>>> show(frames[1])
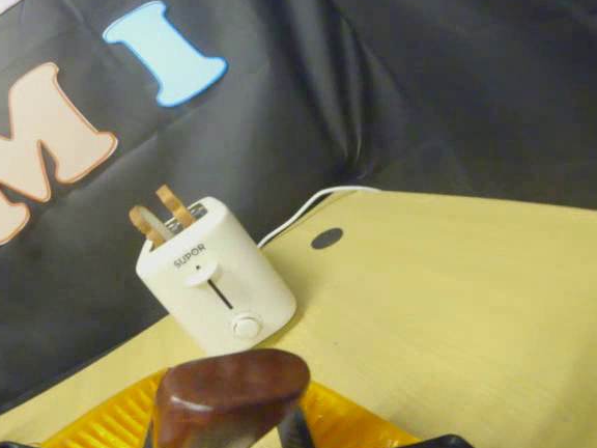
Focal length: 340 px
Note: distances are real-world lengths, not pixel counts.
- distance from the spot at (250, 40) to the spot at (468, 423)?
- 791 mm
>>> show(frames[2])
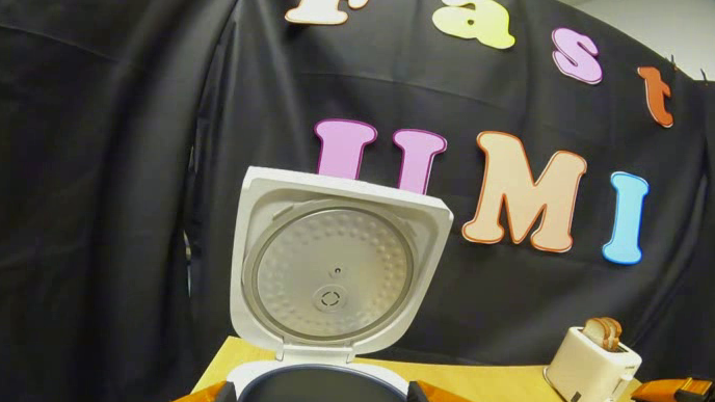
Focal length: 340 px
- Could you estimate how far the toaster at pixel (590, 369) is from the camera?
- 452 mm
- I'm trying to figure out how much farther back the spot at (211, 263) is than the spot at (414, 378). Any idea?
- 92 mm
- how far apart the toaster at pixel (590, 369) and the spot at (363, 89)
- 858 mm
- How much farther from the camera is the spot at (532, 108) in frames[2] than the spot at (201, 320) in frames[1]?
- 406 mm
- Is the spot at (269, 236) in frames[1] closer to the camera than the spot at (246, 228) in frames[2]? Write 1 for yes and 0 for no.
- 0
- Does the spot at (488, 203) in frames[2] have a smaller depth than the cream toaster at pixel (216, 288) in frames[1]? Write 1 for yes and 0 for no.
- 0
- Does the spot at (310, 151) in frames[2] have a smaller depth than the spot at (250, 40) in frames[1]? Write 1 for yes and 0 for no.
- 0
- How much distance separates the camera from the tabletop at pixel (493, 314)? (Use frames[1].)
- 248 mm
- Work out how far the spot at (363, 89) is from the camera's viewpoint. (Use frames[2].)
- 766 mm
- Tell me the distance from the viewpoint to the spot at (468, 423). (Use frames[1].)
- 169 mm
